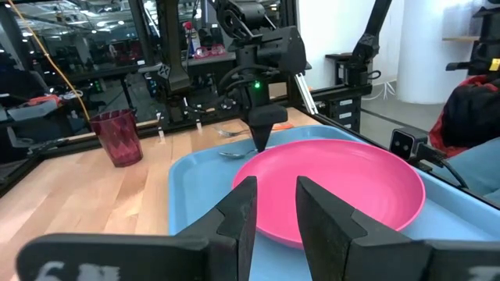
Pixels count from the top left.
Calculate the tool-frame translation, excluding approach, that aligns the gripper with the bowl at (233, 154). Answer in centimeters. Go 5.1 centimeters to the left and 14.6 centimeters down.
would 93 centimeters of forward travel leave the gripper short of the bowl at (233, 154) no
